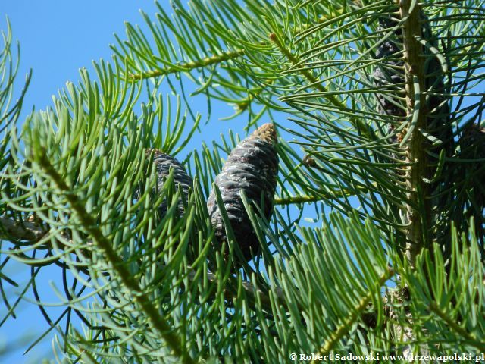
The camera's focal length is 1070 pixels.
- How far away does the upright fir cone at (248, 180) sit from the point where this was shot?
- 73.4 centimeters
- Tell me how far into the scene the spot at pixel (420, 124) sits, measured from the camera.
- 69.9 centimeters
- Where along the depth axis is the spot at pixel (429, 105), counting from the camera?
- 70.8 centimeters
